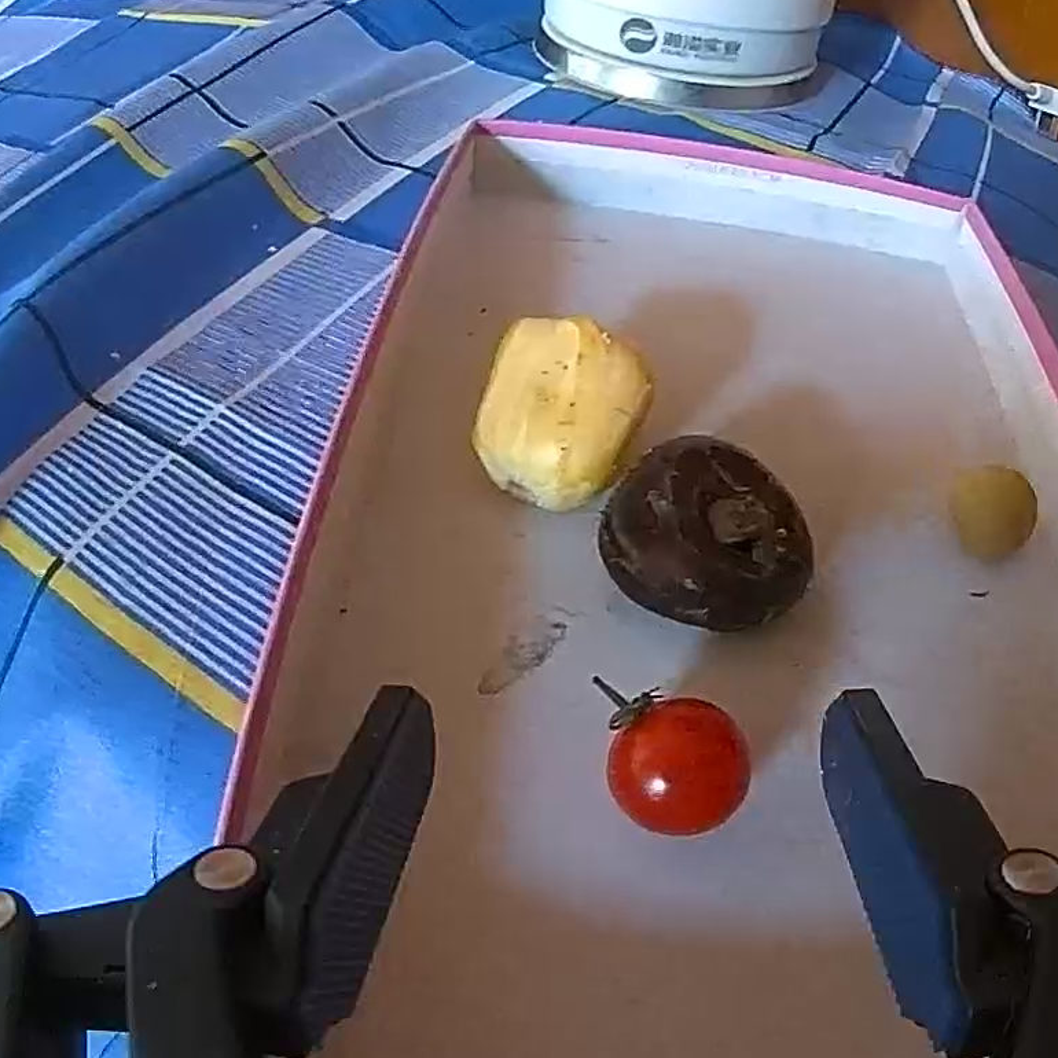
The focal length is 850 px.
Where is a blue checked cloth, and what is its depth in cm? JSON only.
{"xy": [54, 506], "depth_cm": 17.9}
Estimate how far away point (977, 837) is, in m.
0.08
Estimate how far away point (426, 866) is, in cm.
14.1
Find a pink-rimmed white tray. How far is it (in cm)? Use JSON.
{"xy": [612, 1039], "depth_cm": 12.4}
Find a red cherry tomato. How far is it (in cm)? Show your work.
Pixel: (680, 767)
Edge pixels: (608, 766), (749, 766)
Size in the image = 749 - 608 = 141 px
Real size ≈ 2.5 cm
Distance from the camera = focal length × real size / size in the image = 850 × 2.5 / 141 = 15.1 cm
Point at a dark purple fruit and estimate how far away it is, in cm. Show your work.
Pixel: (702, 537)
Edge pixels: (632, 467), (778, 613)
Size in the image = √((778 - 632)² + (613 - 467)²) = 206 px
Real size ≈ 4.3 cm
Distance from the camera = focal length × real size / size in the image = 850 × 4.3 / 206 = 17.7 cm
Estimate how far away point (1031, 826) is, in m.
0.16
